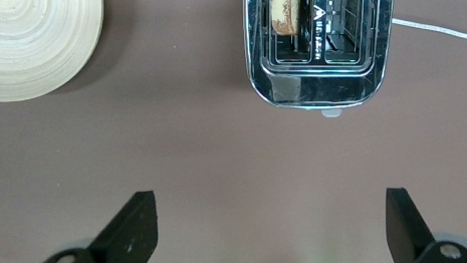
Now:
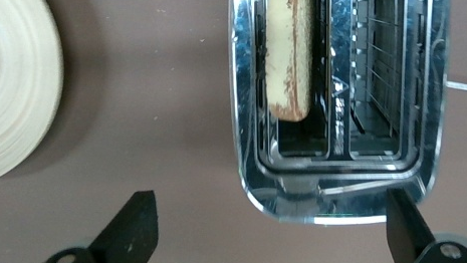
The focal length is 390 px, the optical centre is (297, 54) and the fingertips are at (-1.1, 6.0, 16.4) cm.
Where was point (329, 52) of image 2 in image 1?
out of view
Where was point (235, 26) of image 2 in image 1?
out of view
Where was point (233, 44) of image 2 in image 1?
out of view
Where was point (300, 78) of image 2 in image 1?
[293, 4]
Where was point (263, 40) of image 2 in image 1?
out of view
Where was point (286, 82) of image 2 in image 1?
[284, 5]
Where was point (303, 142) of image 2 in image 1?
[293, 54]
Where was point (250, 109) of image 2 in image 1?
[257, 28]
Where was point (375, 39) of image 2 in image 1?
out of view
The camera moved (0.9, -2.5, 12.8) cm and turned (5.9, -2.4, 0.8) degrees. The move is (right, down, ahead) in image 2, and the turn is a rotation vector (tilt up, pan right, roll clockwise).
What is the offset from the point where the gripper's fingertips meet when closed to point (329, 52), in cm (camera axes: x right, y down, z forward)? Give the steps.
Same point in image 1: out of view, so can't triangulate
Estimated depth ~ 27.3 cm
Right of the camera = (x - centre x) * depth / focal length = (329 - 297) * 27.3 / 390 = 2.2 cm
Down from the camera = (y - centre y) * depth / focal length = (52 - 54) * 27.3 / 390 = -0.1 cm
From the fingertips = (right, down, depth) - fingertips = (2.2, -0.1, 27.3) - (-1.1, 6.0, 16.4) = (3.3, -6.1, 10.9) cm
Between the fingers? no
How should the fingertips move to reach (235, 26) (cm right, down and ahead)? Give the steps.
Same point in image 1: out of view, so can't triangulate
Estimated depth ~ 27.1 cm
Right of the camera = (x - centre x) * depth / focal length = (235 - 297) * 27.1 / 390 = -4.3 cm
Down from the camera = (y - centre y) * depth / focal length = (26 - 54) * 27.1 / 390 = -1.9 cm
From the fingertips = (right, down, depth) - fingertips = (-4.3, -1.9, 27.1) - (-1.1, 6.0, 16.4) = (-3.2, -7.9, 10.7) cm
Between the fingers? no
